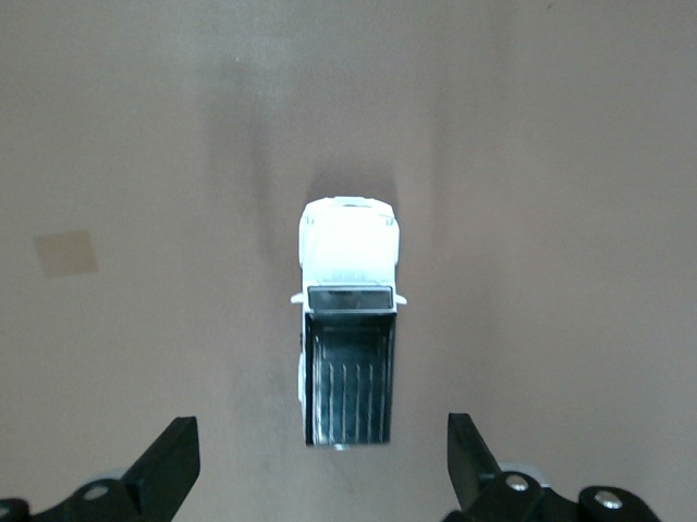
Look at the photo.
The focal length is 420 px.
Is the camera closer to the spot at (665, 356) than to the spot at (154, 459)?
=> no
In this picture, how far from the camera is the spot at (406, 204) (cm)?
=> 23.4
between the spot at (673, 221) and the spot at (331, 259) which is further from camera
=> spot at (673, 221)
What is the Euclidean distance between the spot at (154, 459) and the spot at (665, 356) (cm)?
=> 29.6
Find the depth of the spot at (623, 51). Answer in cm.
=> 22.5
